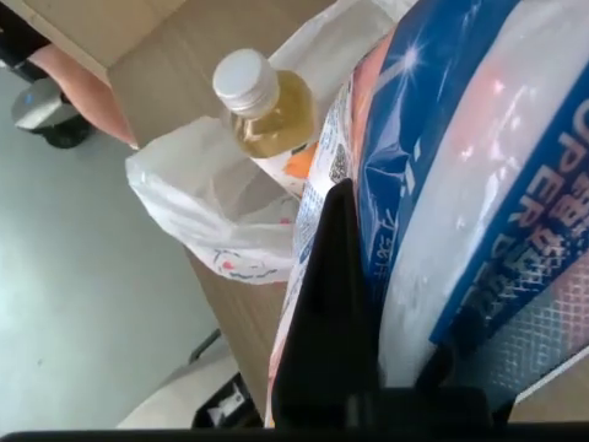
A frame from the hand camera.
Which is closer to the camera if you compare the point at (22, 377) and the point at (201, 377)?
point at (201, 377)
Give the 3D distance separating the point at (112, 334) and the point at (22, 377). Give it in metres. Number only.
0.41
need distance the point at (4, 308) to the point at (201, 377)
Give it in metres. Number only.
0.98
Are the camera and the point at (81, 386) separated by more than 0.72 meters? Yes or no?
yes
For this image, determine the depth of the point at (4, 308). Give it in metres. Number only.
1.70
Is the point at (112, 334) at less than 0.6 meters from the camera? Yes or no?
no
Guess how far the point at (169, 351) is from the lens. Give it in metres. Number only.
1.35
